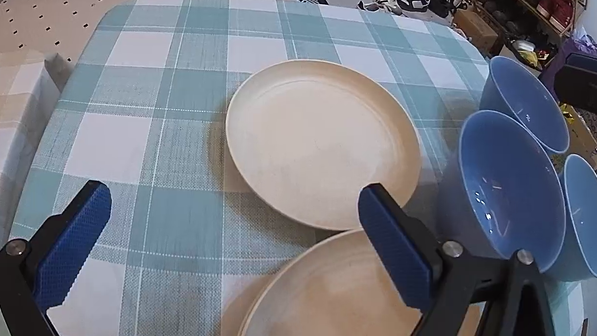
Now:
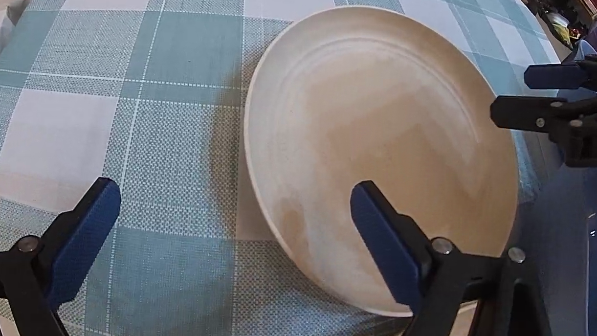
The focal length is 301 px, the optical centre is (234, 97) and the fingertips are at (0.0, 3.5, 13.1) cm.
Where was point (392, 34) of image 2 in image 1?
[324, 76]
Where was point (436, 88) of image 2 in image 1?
[356, 107]
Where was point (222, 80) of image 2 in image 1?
[214, 108]
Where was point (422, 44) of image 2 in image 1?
[345, 80]
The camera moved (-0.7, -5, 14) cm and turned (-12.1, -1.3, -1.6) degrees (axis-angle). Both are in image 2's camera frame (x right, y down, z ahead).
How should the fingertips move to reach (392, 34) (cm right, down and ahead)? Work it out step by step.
Match in image 1: (324, 76)
Lens distortion: too large to triangulate
Estimated depth ≈ 22.8 cm
Right of the camera ≈ 13.5 cm
Down from the camera ≈ -5.3 cm
Offset = (right, down, depth) - fingertips = (13.5, -5.3, 22.8) - (0.0, 3.5, 13.1) = (13.5, -8.8, 9.7) cm
Between the fingers? no
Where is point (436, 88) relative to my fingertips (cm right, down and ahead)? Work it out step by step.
Match in image 1: (356, 107)
Lens distortion: too large to triangulate
Estimated depth ≈ 21.6 cm
Right of the camera ≈ 17.3 cm
Down from the camera ≈ -0.7 cm
Offset = (right, down, depth) - fingertips = (17.3, -0.7, 21.6) - (0.0, 3.5, 13.1) = (17.3, -4.2, 8.5) cm
Between the fingers? no
